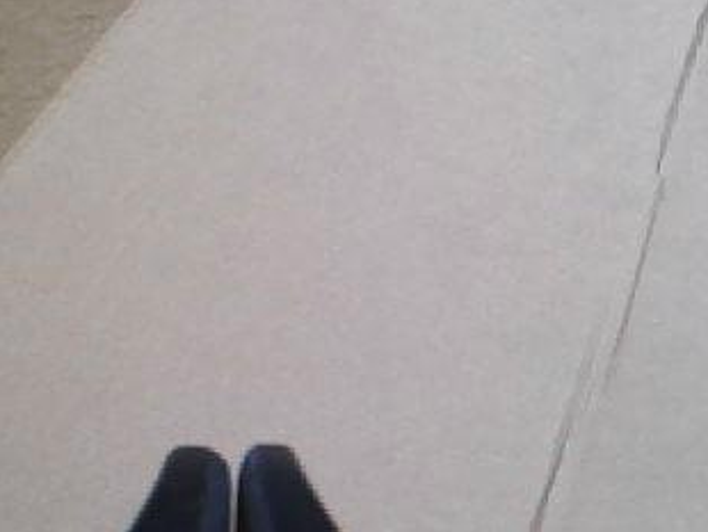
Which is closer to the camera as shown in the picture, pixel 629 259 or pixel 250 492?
pixel 250 492

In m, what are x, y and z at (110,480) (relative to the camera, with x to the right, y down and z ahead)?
(-0.063, 0.056, 0.291)

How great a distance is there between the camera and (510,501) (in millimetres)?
294

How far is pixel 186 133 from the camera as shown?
14.71 inches

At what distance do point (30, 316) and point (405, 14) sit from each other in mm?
183

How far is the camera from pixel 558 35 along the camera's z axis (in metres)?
0.41

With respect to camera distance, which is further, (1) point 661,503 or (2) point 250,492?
(1) point 661,503

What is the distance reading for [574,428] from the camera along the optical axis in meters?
0.31

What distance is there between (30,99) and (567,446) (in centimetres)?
21.3

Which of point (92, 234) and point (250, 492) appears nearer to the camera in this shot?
point (250, 492)

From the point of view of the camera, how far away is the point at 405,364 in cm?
31.9

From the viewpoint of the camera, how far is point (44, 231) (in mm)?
344

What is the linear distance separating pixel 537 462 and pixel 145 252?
0.13 meters

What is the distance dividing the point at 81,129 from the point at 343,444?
5.84 inches

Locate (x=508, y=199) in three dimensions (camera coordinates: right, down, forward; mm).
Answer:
(47, -21, 359)

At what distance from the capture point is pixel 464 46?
0.41 meters

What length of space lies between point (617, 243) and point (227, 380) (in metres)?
0.12

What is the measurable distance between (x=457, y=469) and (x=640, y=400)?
0.179ft

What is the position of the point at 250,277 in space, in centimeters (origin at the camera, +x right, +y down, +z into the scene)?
(-3.1, 0.3, 33.6)

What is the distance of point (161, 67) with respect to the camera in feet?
1.29

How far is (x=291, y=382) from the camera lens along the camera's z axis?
0.31 meters
